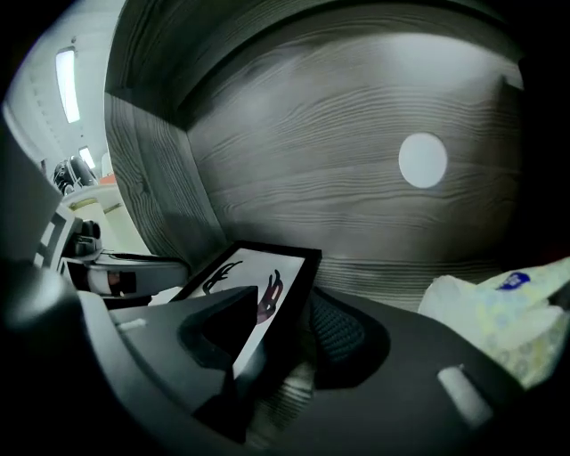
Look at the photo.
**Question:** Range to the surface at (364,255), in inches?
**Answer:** 5.7 inches

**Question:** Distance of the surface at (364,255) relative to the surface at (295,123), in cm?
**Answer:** 16.3 centimetres

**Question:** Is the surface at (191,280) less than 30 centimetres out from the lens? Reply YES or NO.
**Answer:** YES

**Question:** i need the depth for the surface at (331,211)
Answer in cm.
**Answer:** 14.1 centimetres

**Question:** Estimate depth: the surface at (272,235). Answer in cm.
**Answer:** 20.0 centimetres

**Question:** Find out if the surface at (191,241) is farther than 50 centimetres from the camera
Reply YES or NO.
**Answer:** NO

